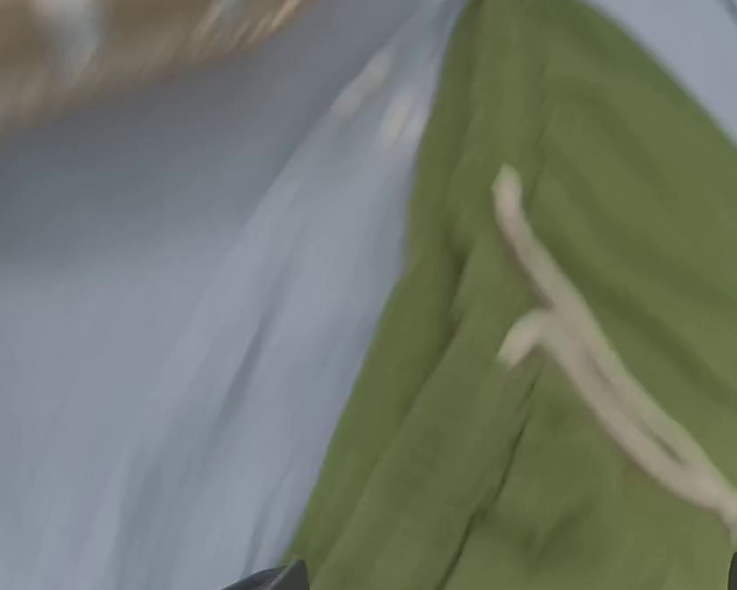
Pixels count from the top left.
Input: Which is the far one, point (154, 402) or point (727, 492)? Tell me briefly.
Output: As for point (154, 402) and point (727, 492), the farther away is point (727, 492).
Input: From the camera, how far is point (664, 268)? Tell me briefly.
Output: From the viewpoint of this photo, point (664, 268) is 16.8 centimetres away.
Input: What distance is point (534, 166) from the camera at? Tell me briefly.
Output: In this image, the depth of point (534, 166) is roughly 16.1 centimetres.
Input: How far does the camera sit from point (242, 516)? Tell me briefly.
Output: The estimated depth of point (242, 516) from the camera is 12.4 centimetres.
